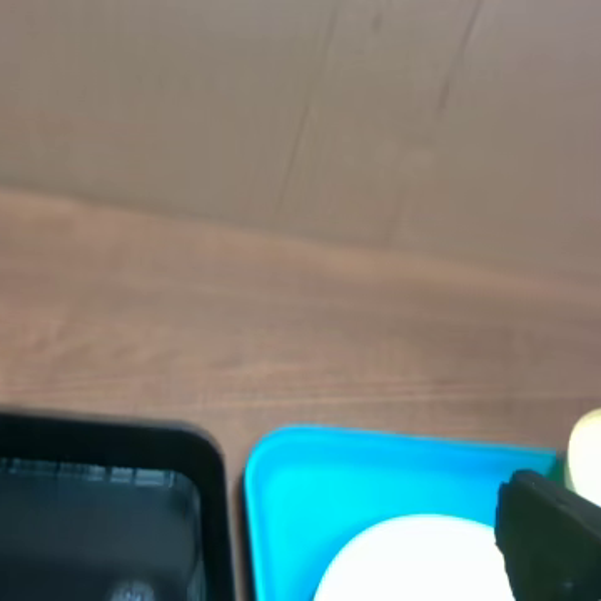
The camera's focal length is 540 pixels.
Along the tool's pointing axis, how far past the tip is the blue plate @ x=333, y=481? Around 18.2 cm to go.
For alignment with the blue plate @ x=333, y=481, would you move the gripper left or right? Pretty sure it's right.
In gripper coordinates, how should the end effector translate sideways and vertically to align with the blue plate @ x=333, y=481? Go 6.0 cm right and 17.6 cm down.
